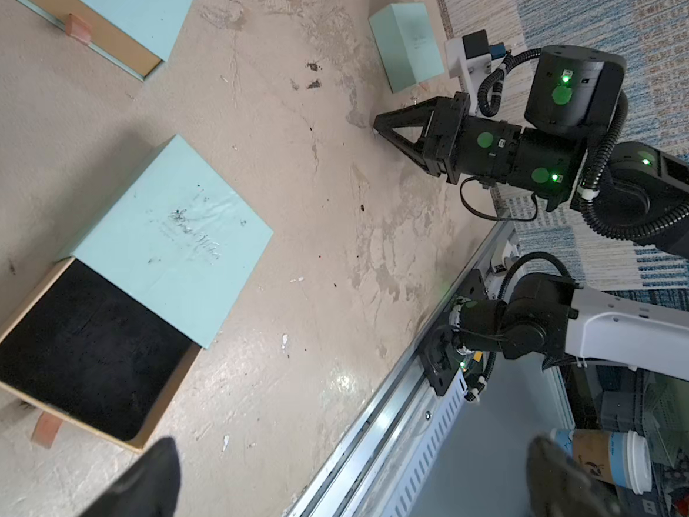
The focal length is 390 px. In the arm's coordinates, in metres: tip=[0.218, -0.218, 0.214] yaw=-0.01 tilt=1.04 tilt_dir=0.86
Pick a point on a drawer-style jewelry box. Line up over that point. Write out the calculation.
Drawer-style jewelry box: at (183, 233)
Going straight down, the gripper lands at: (112, 389)
Offset right in the picture: about 0.021 m
Offset up in the picture: about 0.079 m
Picture right, in the arm's axes = (cos(yaw), sin(yaw)) = (cos(-0.01), sin(-0.01)) = (1.000, -0.010)
Picture up, in the arm's axes = (-sin(yaw), cos(yaw)) = (0.010, 1.000)
Move = offset right * picture right + offset up * picture up = 0.021 * (1.000, -0.010) + 0.079 * (0.010, 1.000) = (0.022, 0.079) m
Target = tip + move = (0.218, -0.218) + (0.022, 0.079) = (0.240, -0.139) m
Length of the move = sqrt(0.022^2 + 0.079^2) = 0.082 m
Lined up already (within 0.02 m)? 0.082 >= 0.02, so no
